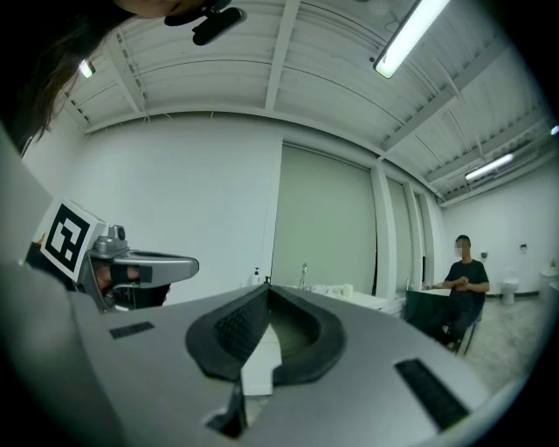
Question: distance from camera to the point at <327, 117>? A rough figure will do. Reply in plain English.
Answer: I'd estimate 1.4 m.

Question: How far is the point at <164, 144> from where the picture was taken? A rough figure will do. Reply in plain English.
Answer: The point at <164, 144> sits about 1.1 m away.

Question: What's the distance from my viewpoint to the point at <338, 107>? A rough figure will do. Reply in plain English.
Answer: About 1.3 m from the camera.

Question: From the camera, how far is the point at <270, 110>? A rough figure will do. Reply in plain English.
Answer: The depth is 1.3 m.

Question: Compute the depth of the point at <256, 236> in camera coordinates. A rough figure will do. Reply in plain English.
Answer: Maybe 1.1 m.

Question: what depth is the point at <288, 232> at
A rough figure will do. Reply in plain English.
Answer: 1.4 m, roughly.

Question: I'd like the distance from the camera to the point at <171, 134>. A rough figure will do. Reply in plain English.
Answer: 1.2 m.

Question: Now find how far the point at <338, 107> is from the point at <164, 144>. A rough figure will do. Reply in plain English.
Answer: Around 2.2 m.

